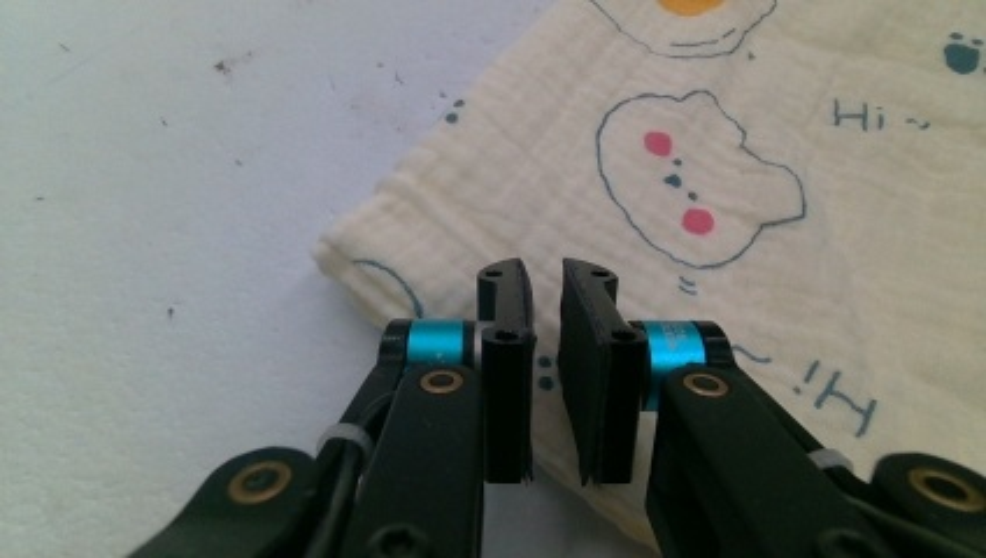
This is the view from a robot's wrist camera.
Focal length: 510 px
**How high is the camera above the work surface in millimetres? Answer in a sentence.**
The camera is at 114 mm.

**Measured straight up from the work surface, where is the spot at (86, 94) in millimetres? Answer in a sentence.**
Its height is 0 mm.

